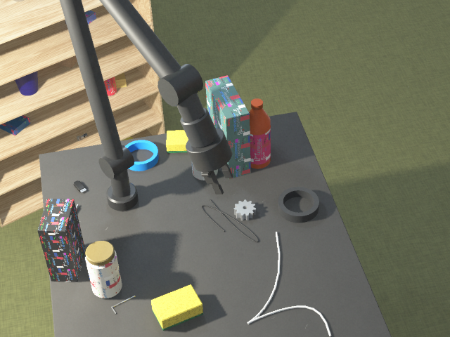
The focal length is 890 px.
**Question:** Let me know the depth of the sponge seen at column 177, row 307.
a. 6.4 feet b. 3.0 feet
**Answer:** a

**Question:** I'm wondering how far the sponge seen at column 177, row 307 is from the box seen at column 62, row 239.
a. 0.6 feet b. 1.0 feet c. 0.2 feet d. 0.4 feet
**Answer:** b

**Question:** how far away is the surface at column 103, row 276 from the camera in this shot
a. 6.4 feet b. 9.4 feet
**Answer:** a

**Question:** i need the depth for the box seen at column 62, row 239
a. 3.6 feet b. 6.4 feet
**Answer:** b

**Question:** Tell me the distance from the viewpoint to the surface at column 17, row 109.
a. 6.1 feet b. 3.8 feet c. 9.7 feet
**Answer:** c

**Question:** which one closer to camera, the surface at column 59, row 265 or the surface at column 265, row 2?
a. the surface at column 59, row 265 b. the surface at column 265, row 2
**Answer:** a

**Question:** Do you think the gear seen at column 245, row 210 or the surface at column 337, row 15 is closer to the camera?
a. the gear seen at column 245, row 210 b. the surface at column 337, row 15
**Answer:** a

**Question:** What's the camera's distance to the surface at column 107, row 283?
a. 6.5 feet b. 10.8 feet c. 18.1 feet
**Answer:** a

